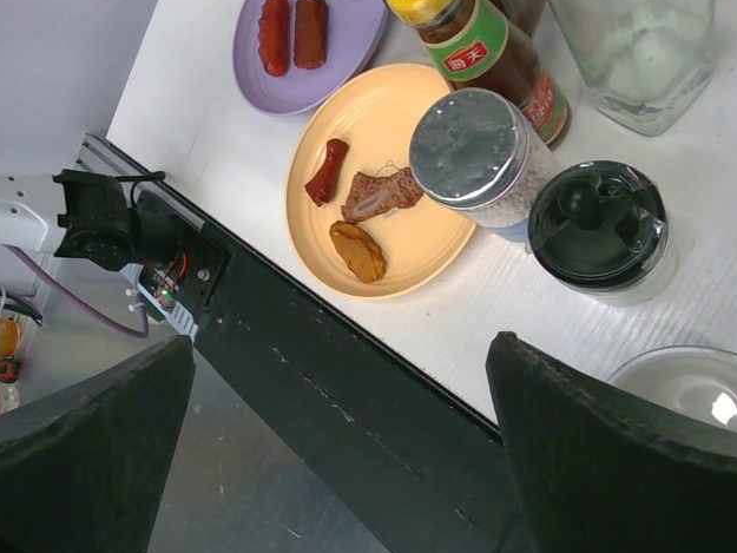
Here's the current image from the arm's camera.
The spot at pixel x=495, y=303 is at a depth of 384 mm.
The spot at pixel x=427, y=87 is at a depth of 429 mm.
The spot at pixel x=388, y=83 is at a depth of 444 mm.
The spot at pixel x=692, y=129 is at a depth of 328 mm.
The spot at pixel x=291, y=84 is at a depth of 523 mm.
